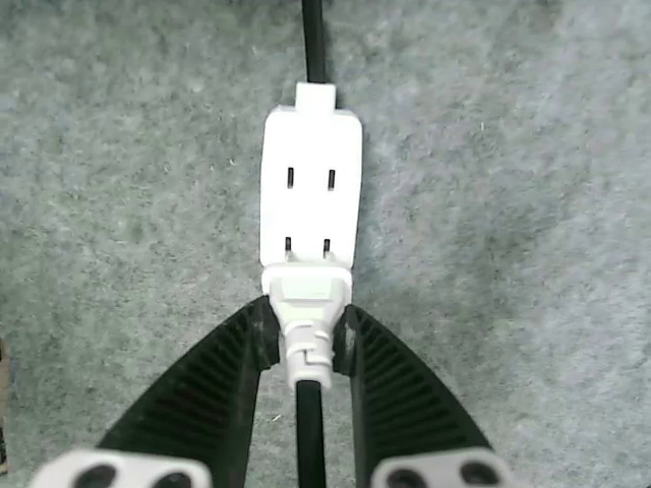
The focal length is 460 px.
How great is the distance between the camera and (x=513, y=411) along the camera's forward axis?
7.94 inches

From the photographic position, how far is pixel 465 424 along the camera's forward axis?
0.279ft

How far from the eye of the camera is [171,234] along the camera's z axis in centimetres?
16.2

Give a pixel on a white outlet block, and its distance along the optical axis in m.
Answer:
[310,188], 0.132 m

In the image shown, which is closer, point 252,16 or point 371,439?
point 371,439

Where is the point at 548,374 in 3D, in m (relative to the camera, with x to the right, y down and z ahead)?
(0.090, 0.055, 0.193)

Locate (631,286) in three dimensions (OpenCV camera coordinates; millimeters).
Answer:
(113, 16, 175)

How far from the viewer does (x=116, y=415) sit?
0.636ft

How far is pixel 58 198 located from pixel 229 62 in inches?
2.96

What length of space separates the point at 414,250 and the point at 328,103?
63mm

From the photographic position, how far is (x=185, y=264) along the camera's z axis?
0.17 m

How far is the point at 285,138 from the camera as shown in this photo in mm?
132

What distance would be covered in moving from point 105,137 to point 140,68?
0.084ft

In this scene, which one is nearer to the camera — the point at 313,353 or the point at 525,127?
the point at 313,353

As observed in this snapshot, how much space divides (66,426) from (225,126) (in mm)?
146

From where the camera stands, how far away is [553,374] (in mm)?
193

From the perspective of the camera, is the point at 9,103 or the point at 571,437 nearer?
the point at 9,103

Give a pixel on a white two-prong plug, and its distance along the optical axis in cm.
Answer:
(305, 304), 12.5 cm

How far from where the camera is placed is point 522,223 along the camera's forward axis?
16.3cm
